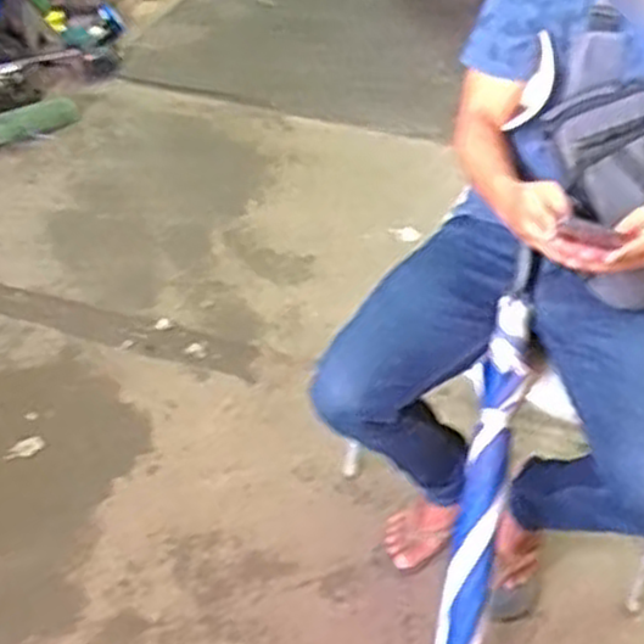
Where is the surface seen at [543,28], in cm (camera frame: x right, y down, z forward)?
(31.1, -41.3, 126.9)

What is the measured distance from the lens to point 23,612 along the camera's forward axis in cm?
150.6

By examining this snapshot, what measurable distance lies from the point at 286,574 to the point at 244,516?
0.135 meters

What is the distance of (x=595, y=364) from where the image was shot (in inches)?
50.13

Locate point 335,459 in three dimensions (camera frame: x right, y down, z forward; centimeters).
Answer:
(2.3, 25.4, 174.7)

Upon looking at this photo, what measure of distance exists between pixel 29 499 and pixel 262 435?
17.30 inches

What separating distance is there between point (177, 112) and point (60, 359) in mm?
1027

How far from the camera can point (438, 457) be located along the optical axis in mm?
1472

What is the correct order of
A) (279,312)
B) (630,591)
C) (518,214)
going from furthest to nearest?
(279,312), (630,591), (518,214)

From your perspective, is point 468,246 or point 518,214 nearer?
point 518,214

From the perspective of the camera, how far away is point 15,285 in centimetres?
203.6

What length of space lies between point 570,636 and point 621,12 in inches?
37.54

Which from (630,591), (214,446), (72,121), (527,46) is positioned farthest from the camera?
(72,121)

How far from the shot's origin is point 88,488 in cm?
167.5

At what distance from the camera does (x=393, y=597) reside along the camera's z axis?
60.79 inches

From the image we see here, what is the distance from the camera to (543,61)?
129.4cm

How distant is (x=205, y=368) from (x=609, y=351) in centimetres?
88.9

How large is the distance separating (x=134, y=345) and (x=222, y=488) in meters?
0.405

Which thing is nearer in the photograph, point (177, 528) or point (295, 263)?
point (177, 528)

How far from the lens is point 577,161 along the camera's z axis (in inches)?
48.24

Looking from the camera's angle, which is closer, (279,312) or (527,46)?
(527,46)

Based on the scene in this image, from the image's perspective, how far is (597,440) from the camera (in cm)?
124.8

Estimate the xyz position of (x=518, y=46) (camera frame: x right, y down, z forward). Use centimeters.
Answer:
(28.0, -39.3, 129.1)
